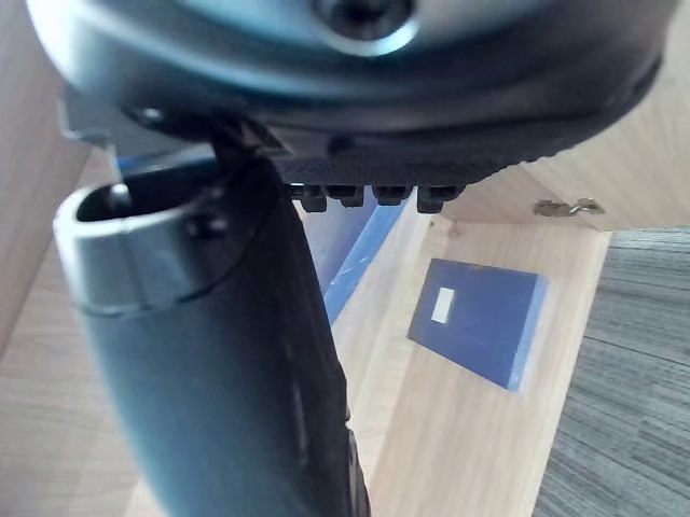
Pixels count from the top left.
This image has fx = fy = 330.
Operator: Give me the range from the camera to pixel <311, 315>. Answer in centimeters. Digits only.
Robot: 6.6
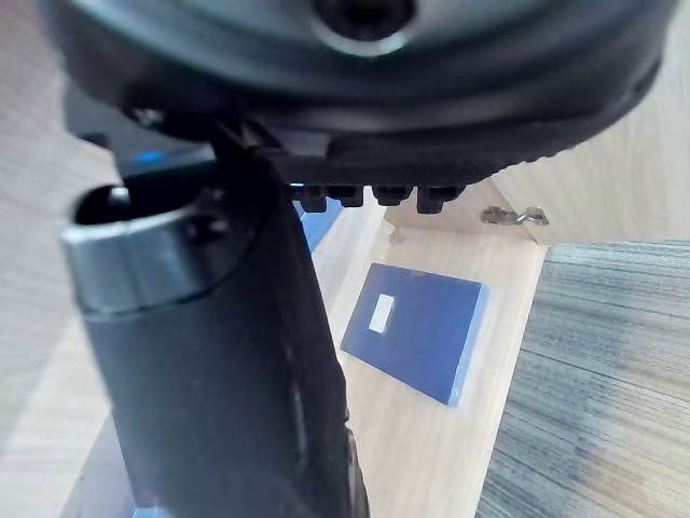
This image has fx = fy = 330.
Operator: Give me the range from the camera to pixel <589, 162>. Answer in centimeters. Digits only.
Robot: 35.5
